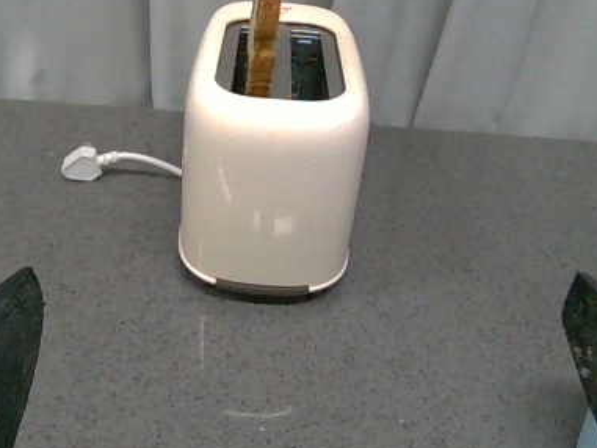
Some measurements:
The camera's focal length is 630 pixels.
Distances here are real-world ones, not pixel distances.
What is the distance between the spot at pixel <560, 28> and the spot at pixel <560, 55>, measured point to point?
That's roughly 3.0 cm.

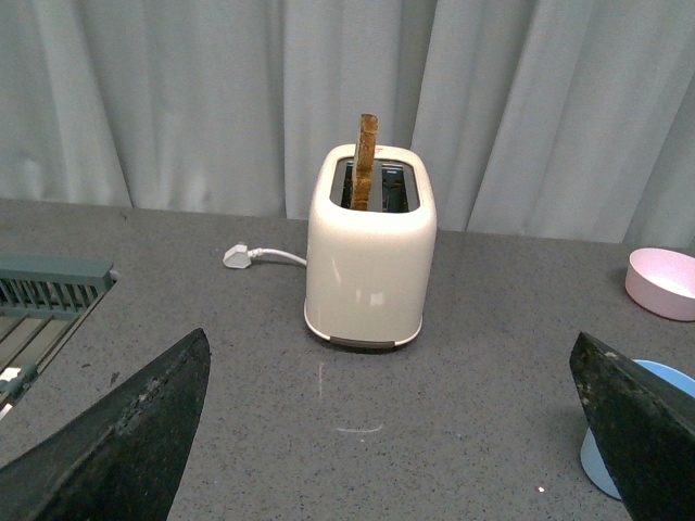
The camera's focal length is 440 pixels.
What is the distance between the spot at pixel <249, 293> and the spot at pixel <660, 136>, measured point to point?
That's roughly 61.9 cm.

